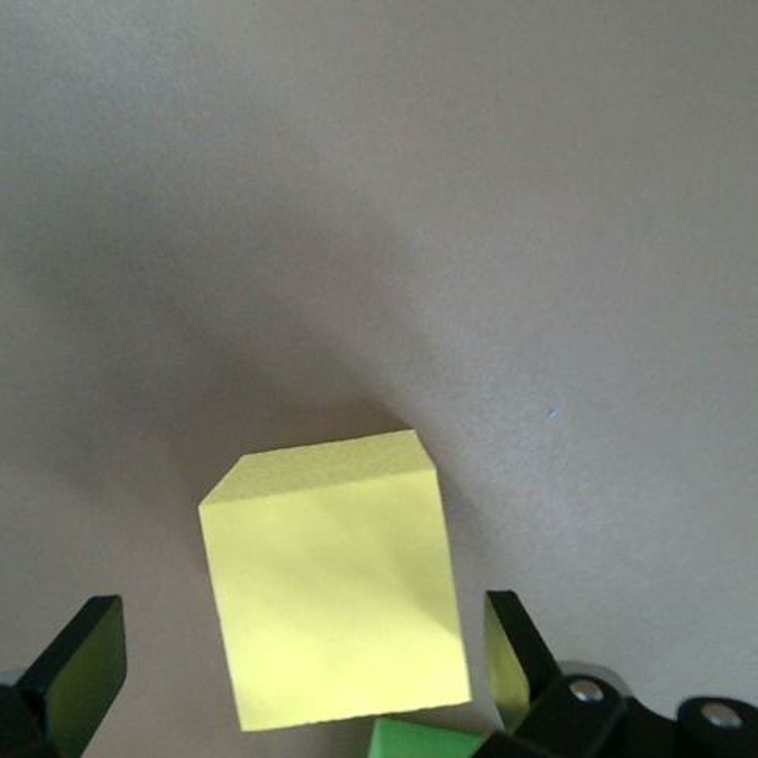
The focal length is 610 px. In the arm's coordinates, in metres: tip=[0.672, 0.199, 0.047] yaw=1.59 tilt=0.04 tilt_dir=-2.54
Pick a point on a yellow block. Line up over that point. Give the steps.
Yellow block: pixel (326, 536)
Where the gripper would land: (304, 603)
Offset right in the image ≈ 0.005 m
Offset up in the image ≈ 0.022 m
Image right, in the arm's axes = (cos(yaw), sin(yaw)) = (cos(1.59), sin(1.59)) = (-0.019, 1.000)
Image up, in the arm's axes = (-sin(yaw), cos(yaw)) = (-1.000, -0.019)
Move = offset right · image right + offset up · image up = 0.005 · (-0.019, 1.000) + 0.022 · (-1.000, -0.019) = (-0.022, 0.005) m
Goal = tip + move = (0.672, 0.199) + (-0.022, 0.005) = (0.650, 0.204) m
Length of the move = √((-0.022)² + 0.005²) = 0.023 m
Already lined up (within 0.02 m)? 0.023 ≥ 0.02, so no
